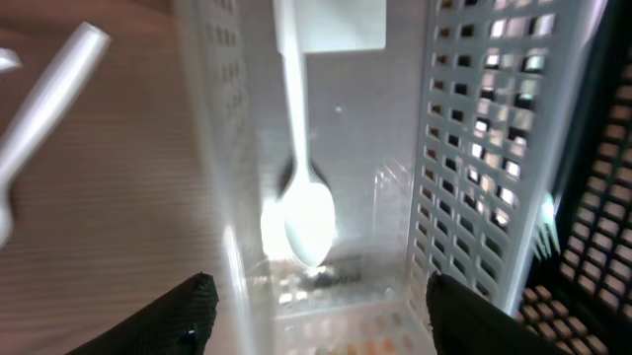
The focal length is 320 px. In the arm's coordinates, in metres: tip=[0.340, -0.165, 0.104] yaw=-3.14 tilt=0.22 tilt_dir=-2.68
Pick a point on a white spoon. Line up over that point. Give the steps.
White spoon: at (306, 200)
Spot straight below the gripper: (280, 169)
Offset right in the image ≈ 0.016 m
Offset up in the image ≈ -0.022 m
Image right, in the arm's axes = (cos(yaw), sin(yaw)) = (cos(-3.14), sin(-3.14)) = (-1.000, -0.002)
Image up, in the arm's axes = (-sin(yaw), cos(yaw)) = (0.002, -1.000)
Move = offset right × image right + offset up × image up = 0.016 × (-1.000, -0.002) + (-0.022) × (0.002, -1.000) = (-0.016, 0.022) m
New position = tip + move = (0.340, -0.165) + (-0.016, 0.022) = (0.324, -0.143) m
Length of the move = √((-0.016)² + 0.022²) = 0.027 m
Lined up before the move (within 0.02 m)? 0.027 ≥ 0.02, so no
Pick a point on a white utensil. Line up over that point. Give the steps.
White utensil: at (55, 90)
Spot straight below the gripper: (280, 169)
Offset right in the image ≈ -0.114 m
Offset up in the image ≈ 0.048 m
Image right, in the arm's axes = (cos(yaw), sin(yaw)) = (cos(-3.14), sin(-3.14)) = (-1.000, -0.002)
Image up, in the arm's axes = (-sin(yaw), cos(yaw)) = (0.002, -1.000)
Move = offset right × image right + offset up × image up = -0.114 × (-1.000, -0.002) + 0.048 × (0.002, -1.000) = (0.114, -0.048) m
New position = tip + move = (0.340, -0.165) + (0.114, -0.048) = (0.454, -0.213) m
Length of the move = √(0.114² + (-0.048)²) = 0.124 m
Lined up before the move (within 0.02 m)? 0.124 ≥ 0.02, so no
